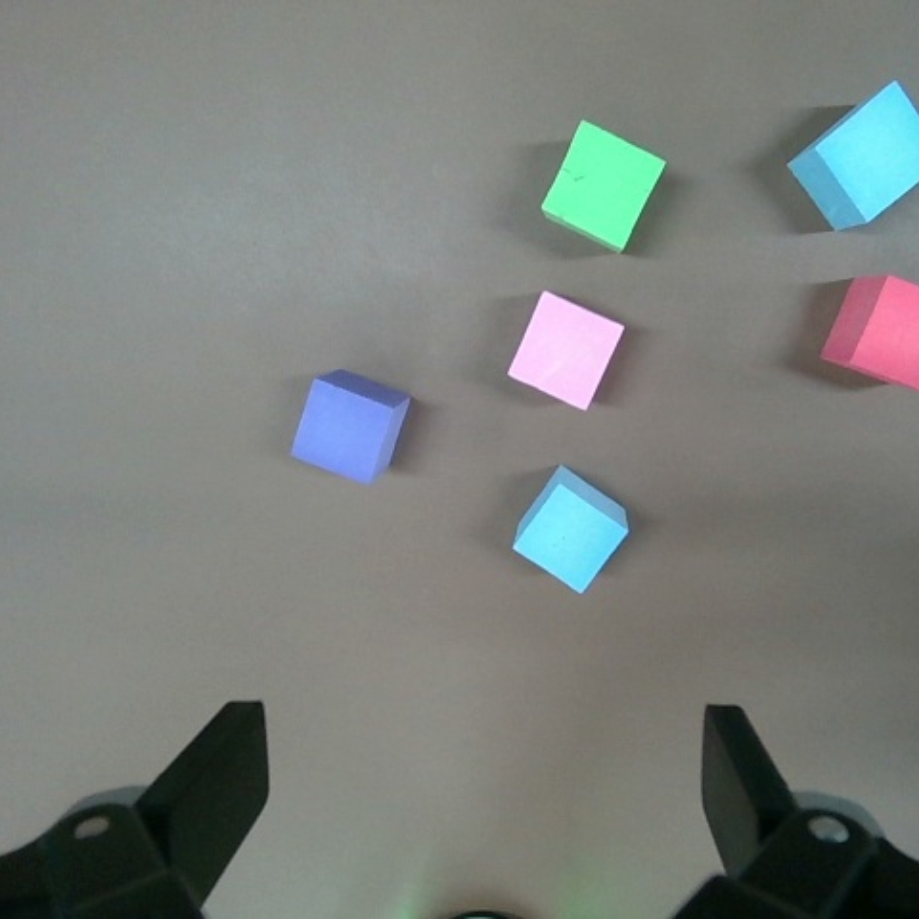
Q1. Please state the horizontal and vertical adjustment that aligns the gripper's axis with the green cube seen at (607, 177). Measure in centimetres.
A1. Aligning the claw with the green cube seen at (607, 177) in gripper coordinates takes 5.9 cm to the right and 21.9 cm up.

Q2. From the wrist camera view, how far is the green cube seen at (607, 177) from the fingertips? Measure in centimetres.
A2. Looks like 39.9 cm.

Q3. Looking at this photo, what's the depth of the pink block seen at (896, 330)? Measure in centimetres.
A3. Looks like 48.6 cm.

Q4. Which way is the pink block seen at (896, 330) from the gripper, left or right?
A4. That's right.

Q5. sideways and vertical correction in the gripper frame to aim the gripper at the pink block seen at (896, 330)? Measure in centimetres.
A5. You'd move 25.1 cm to the right and 12.4 cm up.

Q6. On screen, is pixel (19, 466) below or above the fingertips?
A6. Pixel (19, 466) appears above the fingertips in the shot.

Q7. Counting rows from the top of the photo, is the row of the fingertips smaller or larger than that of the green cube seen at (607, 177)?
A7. The row number is larger for the fingertips.

